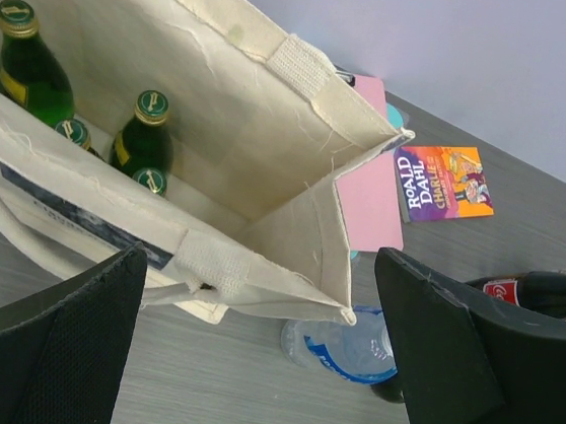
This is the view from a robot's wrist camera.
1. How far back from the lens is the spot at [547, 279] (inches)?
17.4 in
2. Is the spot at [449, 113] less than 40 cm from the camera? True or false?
false
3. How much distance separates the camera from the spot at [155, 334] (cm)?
45.0 cm
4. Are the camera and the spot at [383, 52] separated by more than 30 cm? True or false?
true
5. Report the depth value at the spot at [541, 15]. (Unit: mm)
528 mm
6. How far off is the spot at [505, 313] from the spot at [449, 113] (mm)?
724 mm
